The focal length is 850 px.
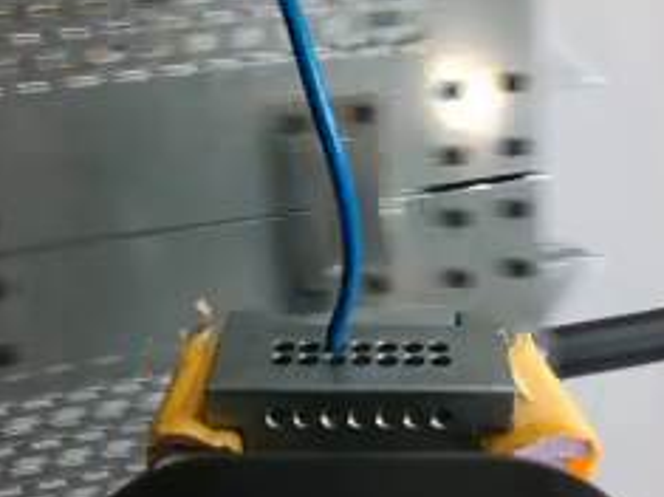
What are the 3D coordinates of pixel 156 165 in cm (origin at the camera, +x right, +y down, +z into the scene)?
(-7.8, -3.7, 37.8)

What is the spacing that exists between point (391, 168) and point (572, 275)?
0.12m

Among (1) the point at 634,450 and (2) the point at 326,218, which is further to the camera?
(1) the point at 634,450

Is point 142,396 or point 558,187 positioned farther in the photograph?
point 558,187

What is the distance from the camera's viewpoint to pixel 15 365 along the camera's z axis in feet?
1.27

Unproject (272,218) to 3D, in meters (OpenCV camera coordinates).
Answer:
(-0.027, -0.014, 0.390)

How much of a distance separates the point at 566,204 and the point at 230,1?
19.7 cm

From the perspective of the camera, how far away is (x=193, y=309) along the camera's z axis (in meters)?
0.39

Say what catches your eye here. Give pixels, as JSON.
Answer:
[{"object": "stiff connector", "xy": [357, 371]}]

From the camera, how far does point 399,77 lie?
0.39 meters

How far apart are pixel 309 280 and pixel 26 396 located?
0.14 m

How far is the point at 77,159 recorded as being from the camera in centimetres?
37.3

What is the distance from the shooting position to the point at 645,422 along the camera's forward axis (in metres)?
0.47

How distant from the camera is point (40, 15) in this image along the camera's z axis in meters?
0.36

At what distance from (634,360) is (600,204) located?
3.60 inches

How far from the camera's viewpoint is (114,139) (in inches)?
14.71

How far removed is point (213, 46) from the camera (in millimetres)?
371

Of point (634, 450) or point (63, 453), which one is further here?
point (634, 450)
